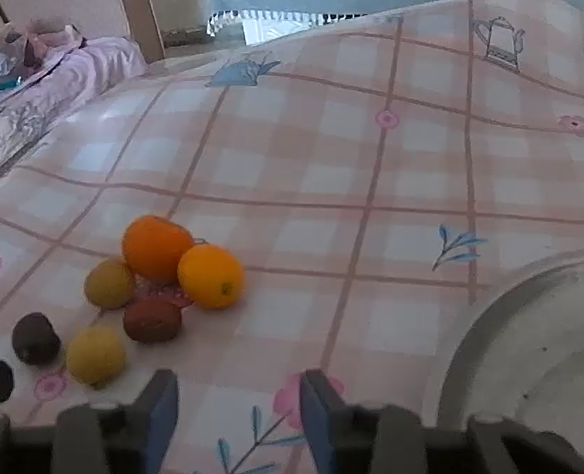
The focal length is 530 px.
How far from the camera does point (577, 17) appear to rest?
45.9 cm

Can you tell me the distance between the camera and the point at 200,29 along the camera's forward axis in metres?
2.479

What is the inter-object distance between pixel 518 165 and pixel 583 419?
20.7 cm

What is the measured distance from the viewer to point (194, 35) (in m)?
2.456

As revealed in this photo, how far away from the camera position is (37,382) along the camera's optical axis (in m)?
0.236

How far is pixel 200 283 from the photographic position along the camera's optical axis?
0.253 m

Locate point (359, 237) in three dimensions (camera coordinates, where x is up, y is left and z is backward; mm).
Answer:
(0, -39, -302)

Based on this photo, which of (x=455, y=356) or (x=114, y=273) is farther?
(x=114, y=273)

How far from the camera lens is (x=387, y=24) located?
17.38 inches

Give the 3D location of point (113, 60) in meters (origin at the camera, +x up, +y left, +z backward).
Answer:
(0.567, 0.555, -1.548)

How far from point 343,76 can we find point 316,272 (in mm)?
199

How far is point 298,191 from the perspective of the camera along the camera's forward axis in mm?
350

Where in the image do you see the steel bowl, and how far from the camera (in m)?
(494, 322), 0.209 m

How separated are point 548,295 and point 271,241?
159 mm

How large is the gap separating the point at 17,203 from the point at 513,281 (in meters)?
0.326

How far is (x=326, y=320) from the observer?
0.253 metres

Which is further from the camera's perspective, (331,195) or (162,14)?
(162,14)

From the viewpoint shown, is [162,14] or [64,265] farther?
[162,14]
